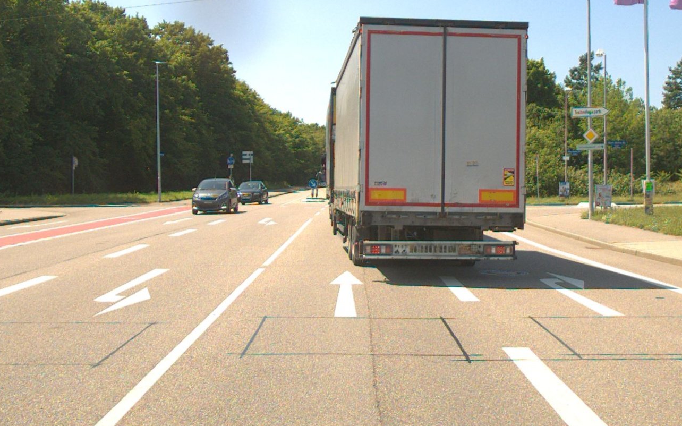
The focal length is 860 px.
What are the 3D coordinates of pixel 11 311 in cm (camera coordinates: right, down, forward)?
(-372, 105, 988)

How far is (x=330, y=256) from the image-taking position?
55.6 feet

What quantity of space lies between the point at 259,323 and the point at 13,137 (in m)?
56.5

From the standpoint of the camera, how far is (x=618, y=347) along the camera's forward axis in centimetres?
777

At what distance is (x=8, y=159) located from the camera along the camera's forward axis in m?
60.1

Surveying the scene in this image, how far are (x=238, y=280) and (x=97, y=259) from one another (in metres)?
4.23

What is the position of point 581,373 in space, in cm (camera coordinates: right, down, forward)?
(190, 121, 678)

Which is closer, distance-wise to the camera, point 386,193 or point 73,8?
point 386,193

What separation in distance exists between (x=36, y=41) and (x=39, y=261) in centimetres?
5028

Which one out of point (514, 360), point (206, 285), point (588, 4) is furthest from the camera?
point (588, 4)

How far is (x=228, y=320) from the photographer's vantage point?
9.25m

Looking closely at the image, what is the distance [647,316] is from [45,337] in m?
6.30

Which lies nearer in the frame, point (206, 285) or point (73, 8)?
point (206, 285)

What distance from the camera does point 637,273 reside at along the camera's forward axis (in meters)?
14.1

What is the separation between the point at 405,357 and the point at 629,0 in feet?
93.8

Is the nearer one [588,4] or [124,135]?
[588,4]

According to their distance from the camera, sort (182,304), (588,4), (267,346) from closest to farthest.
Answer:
(267,346)
(182,304)
(588,4)

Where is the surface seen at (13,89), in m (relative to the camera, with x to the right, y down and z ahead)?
(-21.98, -7.94, 58.15)

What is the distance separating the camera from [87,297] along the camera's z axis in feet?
36.0

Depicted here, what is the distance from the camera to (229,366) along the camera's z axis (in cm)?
695

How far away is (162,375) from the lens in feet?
22.2

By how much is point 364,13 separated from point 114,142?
64.7 m

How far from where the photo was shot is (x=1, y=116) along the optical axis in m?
60.3
